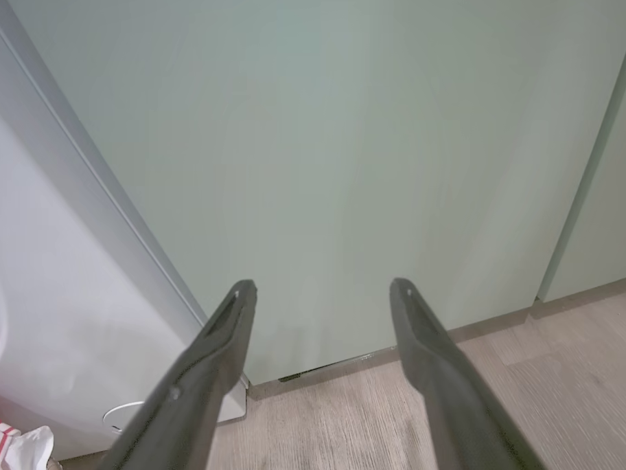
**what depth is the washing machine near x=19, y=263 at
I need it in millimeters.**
266

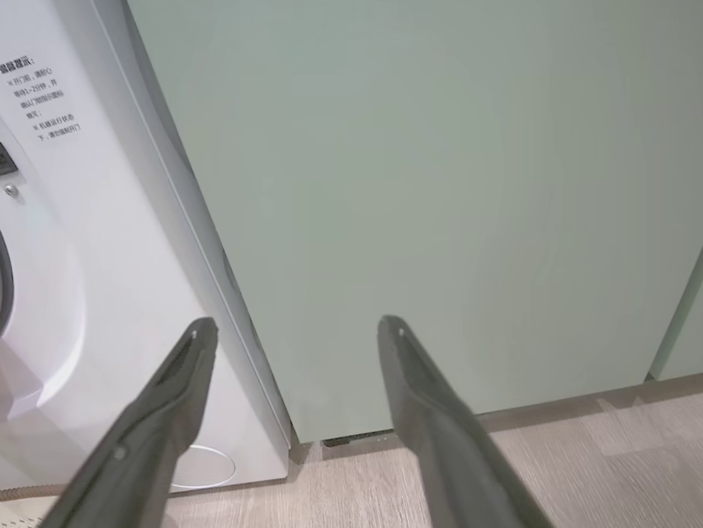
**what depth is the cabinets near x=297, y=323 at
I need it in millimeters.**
385

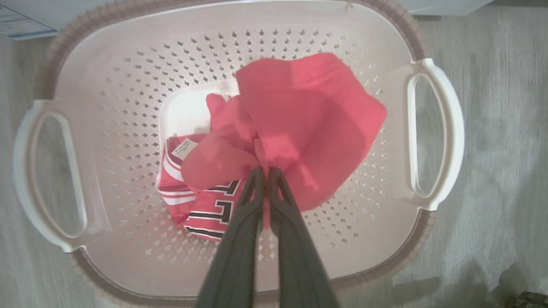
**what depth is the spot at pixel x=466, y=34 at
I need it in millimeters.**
348

